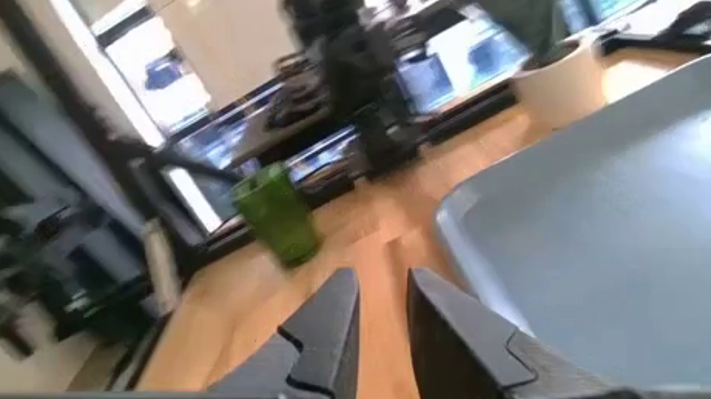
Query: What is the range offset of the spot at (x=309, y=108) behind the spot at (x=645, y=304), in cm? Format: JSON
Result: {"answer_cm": 84.8}
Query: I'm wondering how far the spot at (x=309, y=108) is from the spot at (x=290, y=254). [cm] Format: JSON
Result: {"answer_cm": 60.0}
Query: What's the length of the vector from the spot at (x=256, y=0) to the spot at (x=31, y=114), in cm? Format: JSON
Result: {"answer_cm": 145.5}
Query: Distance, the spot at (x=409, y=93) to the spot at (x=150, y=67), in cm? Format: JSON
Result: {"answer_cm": 300.4}
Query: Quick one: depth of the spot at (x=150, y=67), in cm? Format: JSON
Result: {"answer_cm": 327.5}
